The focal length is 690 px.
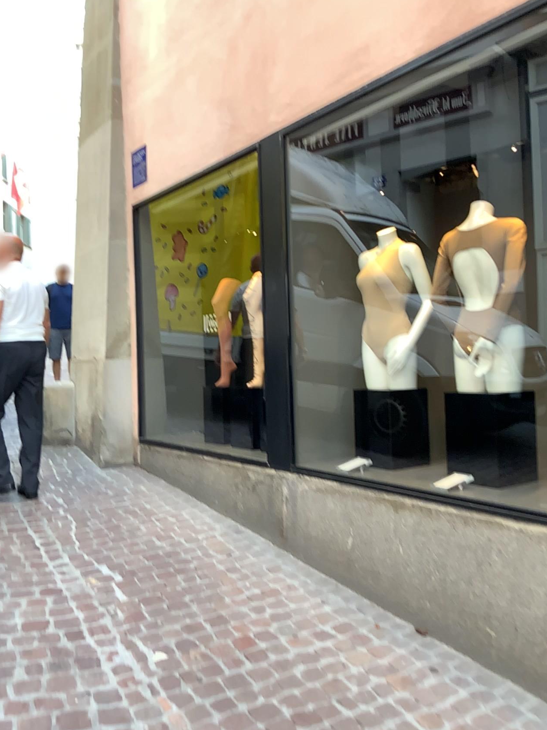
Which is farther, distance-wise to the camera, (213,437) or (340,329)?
(213,437)

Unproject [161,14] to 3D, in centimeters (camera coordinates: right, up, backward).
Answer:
(-80, 250, -486)

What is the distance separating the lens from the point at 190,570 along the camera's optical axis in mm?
3411

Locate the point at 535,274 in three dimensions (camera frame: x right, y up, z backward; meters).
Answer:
(1.25, 0.43, -3.30)

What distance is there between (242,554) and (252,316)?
1.25 metres

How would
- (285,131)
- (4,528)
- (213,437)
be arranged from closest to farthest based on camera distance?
(285,131) < (4,528) < (213,437)

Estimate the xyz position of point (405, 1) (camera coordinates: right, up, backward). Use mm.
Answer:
(553, 1525, -2860)

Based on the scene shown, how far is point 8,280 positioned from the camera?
4.33 meters

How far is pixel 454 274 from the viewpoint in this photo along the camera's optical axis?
309cm

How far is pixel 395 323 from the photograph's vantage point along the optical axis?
350 cm

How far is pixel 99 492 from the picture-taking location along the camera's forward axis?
4557 millimetres

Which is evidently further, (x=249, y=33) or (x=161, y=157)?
(x=161, y=157)

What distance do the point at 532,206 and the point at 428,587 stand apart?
1.82 metres

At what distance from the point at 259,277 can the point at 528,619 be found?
2080 mm

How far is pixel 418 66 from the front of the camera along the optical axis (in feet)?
9.35

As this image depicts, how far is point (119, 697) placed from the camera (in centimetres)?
237

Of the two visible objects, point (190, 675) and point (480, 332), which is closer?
point (190, 675)

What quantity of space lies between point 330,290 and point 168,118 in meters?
1.90

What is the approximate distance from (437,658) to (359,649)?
30 cm

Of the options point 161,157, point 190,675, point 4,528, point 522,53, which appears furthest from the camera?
point 161,157

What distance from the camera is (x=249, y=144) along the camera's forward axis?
3911 millimetres

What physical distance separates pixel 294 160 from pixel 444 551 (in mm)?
2164

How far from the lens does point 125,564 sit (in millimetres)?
3456
